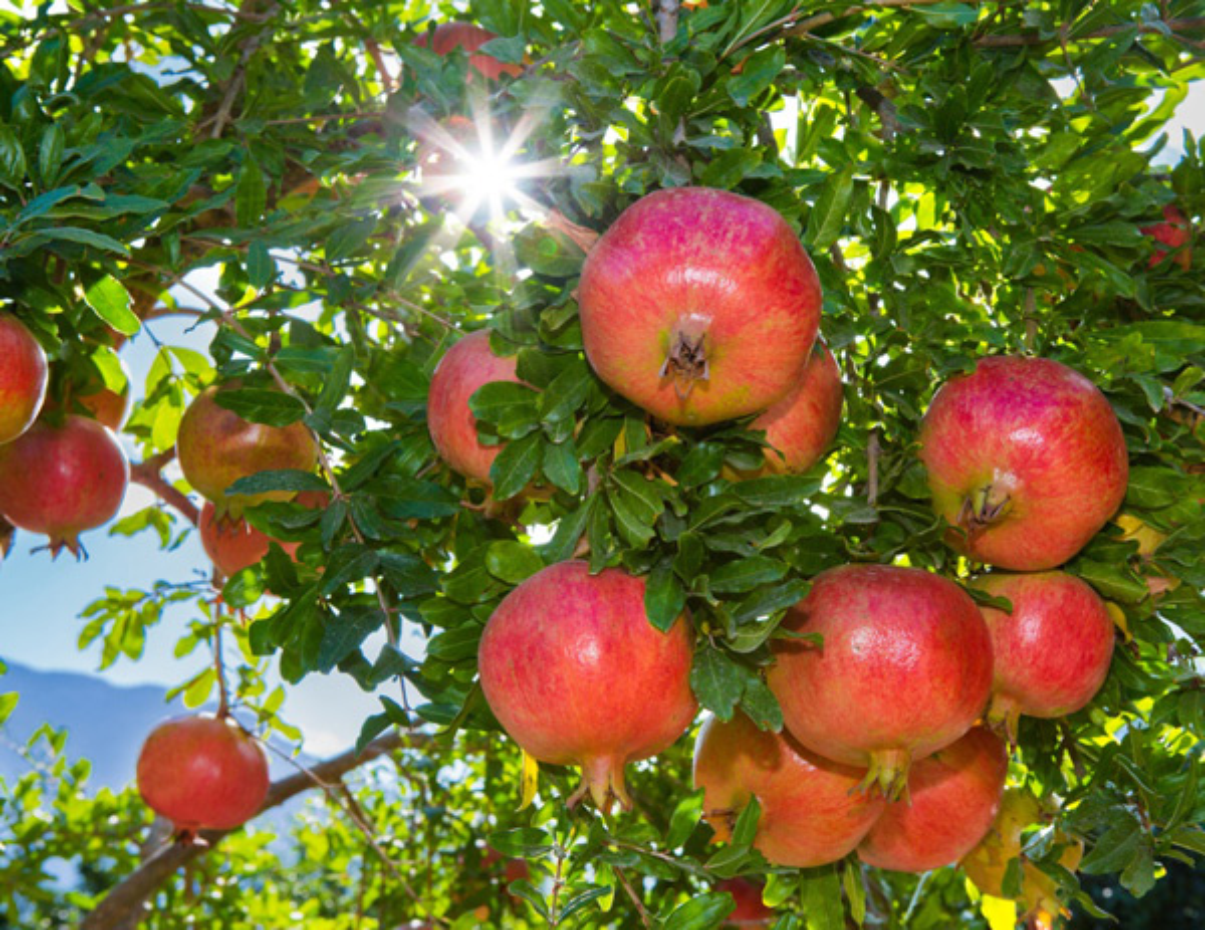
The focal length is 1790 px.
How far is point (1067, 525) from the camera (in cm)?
85.9
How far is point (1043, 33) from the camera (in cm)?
96.2
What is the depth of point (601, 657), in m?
0.727
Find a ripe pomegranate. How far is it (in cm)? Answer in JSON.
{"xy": [587, 673], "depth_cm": 72.7}
